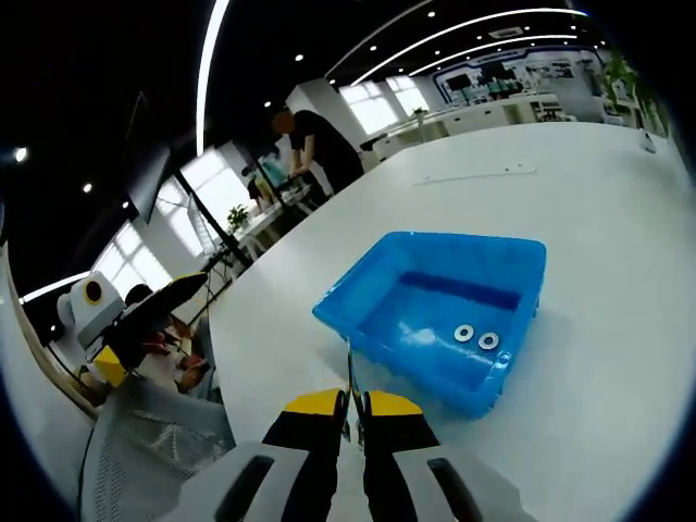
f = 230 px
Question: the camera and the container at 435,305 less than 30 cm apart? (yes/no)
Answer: Yes.

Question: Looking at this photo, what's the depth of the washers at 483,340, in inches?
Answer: Approximately 5.7 in.

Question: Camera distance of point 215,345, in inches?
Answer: The camera is 15.9 in from point 215,345.

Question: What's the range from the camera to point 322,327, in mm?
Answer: That's 271 mm.

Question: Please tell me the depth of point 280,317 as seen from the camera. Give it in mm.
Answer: It's about 349 mm away.

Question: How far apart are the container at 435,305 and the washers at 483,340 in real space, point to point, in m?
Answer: 0.063 m

